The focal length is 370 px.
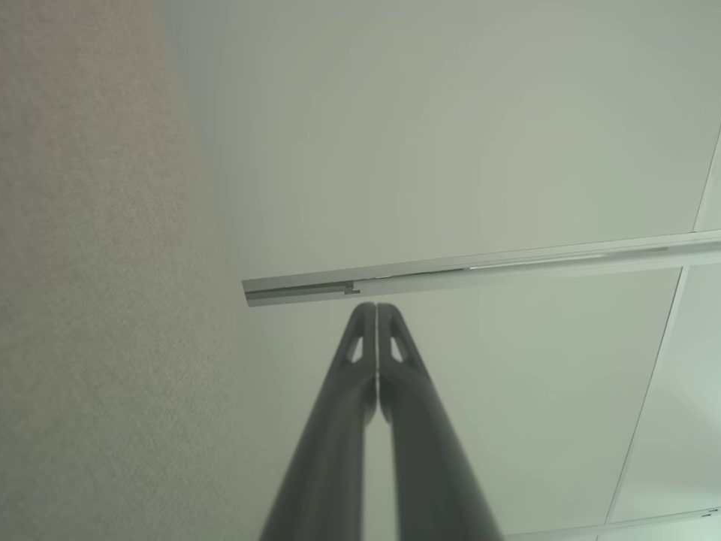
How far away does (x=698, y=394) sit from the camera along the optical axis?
3.069 ft

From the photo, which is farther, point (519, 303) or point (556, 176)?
point (519, 303)

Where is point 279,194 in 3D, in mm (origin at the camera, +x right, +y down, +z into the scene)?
(-156, -146, 732)

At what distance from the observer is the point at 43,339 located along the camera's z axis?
0.581 ft

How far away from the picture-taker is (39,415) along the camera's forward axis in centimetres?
17.0

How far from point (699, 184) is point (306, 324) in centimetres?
90.9

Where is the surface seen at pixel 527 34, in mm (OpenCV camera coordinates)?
(291, -411, 629)

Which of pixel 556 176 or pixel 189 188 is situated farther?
pixel 556 176

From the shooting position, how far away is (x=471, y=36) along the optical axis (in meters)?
0.629

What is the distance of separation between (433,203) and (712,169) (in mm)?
599

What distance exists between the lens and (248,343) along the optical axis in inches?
16.76

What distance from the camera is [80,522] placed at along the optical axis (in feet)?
0.593

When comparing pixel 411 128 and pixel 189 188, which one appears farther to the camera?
pixel 411 128

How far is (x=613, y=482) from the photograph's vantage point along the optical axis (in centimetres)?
106.1

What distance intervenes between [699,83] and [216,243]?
0.904 metres

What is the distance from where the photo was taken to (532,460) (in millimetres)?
1018

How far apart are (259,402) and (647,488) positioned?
1354 millimetres

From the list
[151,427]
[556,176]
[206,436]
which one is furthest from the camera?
[556,176]

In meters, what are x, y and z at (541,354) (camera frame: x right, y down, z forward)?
(0.455, 0.210, 0.884)

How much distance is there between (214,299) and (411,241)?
1.615ft

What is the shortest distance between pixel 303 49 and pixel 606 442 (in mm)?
1252

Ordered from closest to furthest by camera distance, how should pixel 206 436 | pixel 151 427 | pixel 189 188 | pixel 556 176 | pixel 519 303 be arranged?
pixel 151 427 → pixel 206 436 → pixel 189 188 → pixel 556 176 → pixel 519 303

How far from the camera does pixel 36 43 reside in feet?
0.640
